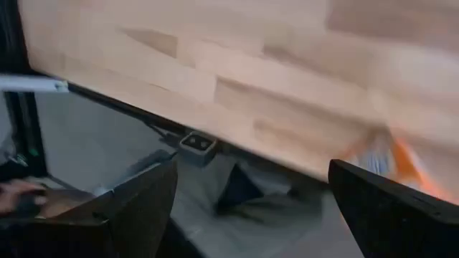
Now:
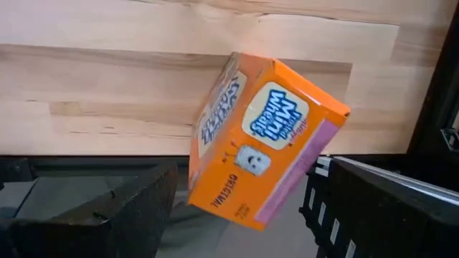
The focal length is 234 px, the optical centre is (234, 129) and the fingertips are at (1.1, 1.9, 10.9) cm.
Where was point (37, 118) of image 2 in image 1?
[244, 125]
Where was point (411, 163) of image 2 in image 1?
out of view
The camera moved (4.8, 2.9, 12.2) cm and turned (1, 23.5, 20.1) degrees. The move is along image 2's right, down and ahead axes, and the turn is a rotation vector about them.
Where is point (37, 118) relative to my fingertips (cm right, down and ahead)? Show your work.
In image 1: (244, 125)
Lens distortion: small
Corrected for the turn = (244, 125) rotated by (-1, -23.5, -20.1) degrees = (145, 143)
Parallax in x = 145 - 37 = 108 px
Pixels from centre = 145 - 234 = -89 px
Depth = (focal length * move right - pixels from centre * move ahead) / parallax = (234 * 4.8 - (-89) * 12.2) / 108 = (1123.2 - (-1085.8)) / 108 = 2209 / 108 = 20.5 cm
Right of the camera ~ -17.5 cm
Down from the camera ~ -0.9 cm
From the fingertips = (right, down, depth) - fingertips = (-17.5, -0.9, 20.5) - (1.1, 1.9, 10.9) = (-18.6, -2.8, 9.6) cm
Is that point where the fingertips would close? no
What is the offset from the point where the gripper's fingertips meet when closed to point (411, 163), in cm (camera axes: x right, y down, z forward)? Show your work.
In image 1: out of view, so can't triangulate
Depth by eye ~ 25.4 cm
Right of the camera ~ 19.5 cm
Down from the camera ~ 3.8 cm
From the fingertips = (right, down, depth) - fingertips = (19.5, 3.8, 25.4) - (1.1, 1.9, 10.9) = (18.4, 1.9, 14.5) cm
Is that point where the fingertips would close? no
